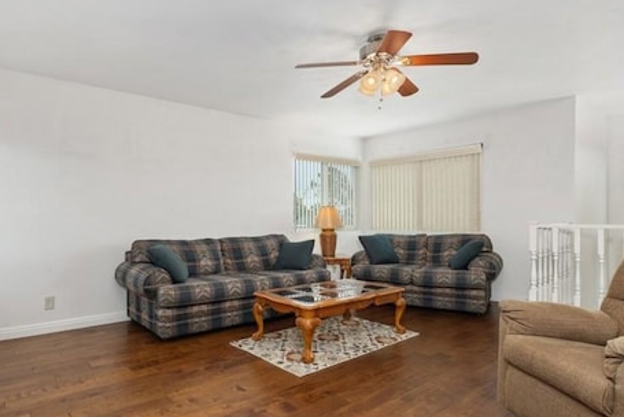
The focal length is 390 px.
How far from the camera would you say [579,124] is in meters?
4.97

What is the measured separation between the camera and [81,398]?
7.38 ft

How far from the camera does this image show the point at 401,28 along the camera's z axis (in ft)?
9.60

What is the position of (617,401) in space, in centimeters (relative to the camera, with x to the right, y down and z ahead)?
(115, 74, 160)

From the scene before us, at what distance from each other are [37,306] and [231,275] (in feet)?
6.29

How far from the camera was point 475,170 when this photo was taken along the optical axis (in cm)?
563

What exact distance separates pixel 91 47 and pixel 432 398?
3.59 m

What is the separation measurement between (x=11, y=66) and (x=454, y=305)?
205 inches

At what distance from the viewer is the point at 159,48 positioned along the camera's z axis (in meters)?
3.11

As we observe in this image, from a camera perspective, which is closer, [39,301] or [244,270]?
[39,301]

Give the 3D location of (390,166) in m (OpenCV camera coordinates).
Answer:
(1.25, -0.68, 6.59)

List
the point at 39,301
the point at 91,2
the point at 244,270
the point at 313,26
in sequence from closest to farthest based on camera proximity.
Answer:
1. the point at 91,2
2. the point at 313,26
3. the point at 39,301
4. the point at 244,270

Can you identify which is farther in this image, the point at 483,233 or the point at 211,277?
the point at 483,233

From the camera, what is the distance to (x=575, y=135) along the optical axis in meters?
4.86

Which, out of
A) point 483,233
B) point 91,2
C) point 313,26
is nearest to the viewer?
point 91,2

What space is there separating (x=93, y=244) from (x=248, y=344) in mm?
2009

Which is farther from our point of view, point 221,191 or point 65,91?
point 221,191

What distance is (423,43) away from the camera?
318 cm

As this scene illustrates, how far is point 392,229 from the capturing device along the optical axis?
21.4 feet

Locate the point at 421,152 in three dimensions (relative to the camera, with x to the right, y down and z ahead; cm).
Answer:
(164, -84, 616)

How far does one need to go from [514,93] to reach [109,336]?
499 cm

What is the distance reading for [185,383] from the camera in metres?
2.52

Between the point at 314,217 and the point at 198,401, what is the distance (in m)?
4.18
